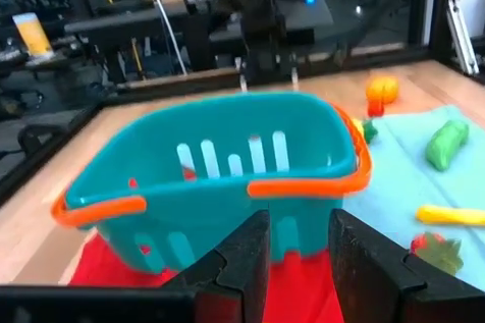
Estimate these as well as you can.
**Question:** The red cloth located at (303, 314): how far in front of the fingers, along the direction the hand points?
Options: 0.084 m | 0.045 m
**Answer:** 0.084 m

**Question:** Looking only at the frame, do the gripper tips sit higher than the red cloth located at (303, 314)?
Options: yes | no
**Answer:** yes

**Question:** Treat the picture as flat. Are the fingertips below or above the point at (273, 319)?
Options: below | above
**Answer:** above

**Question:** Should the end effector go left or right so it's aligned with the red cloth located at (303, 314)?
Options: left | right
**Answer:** right

